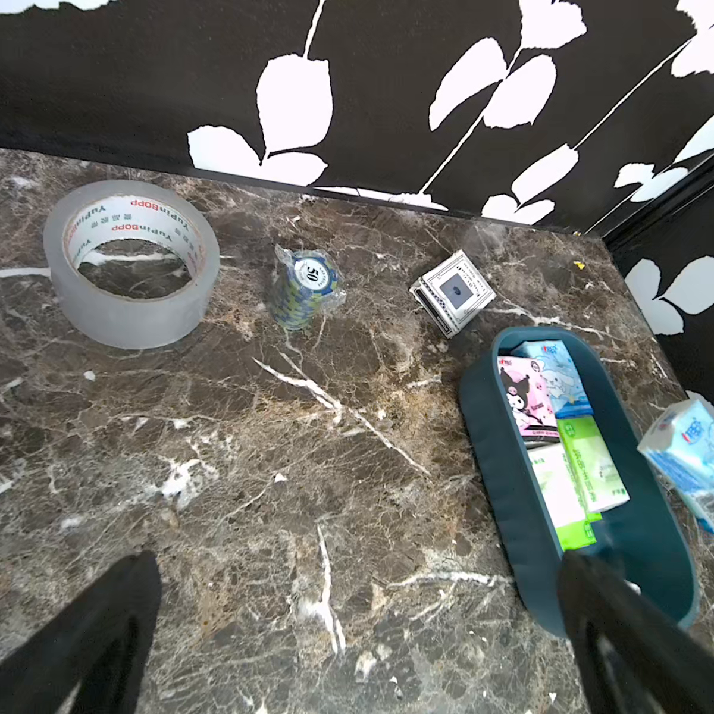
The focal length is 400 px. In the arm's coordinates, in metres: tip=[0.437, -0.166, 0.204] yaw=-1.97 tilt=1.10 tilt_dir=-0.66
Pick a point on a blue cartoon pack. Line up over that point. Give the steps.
Blue cartoon pack: at (694, 457)
Where the gripper would land: (223, 600)
Error right in the image ≈ 0.272 m
Error up in the image ≈ 0.077 m
Image right, in the arm's axes = (cos(yaw), sin(yaw)) = (cos(-1.97), sin(-1.97)) = (-0.389, -0.921)
Image up, in the arm's axes = (-sin(yaw), cos(yaw)) = (0.921, -0.389)
Move = error right · image right + error up · image up = 0.272 · (-0.389, -0.921) + 0.077 · (0.921, -0.389) = (-0.035, -0.280) m
Target = tip + move = (0.437, -0.166) + (-0.035, -0.280) = (0.402, -0.446) m
Distance to move = √((-0.035)² + (-0.280)²) = 0.282 m
Lined up already (within 0.02 m)? 0.282 ≥ 0.02, so no
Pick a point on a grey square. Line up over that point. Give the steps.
Grey square: at (454, 291)
Where the gripper would land: (223, 600)
Error right in the image ≈ 0.184 m
Error up in the image ≈ 0.266 m
Image right, in the arm's axes = (cos(yaw), sin(yaw)) = (cos(-1.97), sin(-1.97)) = (-0.389, -0.921)
Image up, in the arm's axes = (-sin(yaw), cos(yaw)) = (0.921, -0.389)
Move = error right · image right + error up · image up = 0.184 · (-0.389, -0.921) + 0.266 · (0.921, -0.389) = (0.173, -0.273) m
Target = tip + move = (0.437, -0.166) + (0.173, -0.273) = (0.610, -0.439) m
Distance to move = √(0.173² + (-0.273)²) = 0.323 m
Lined up already (within 0.02 m)? 0.323 ≥ 0.02, so no
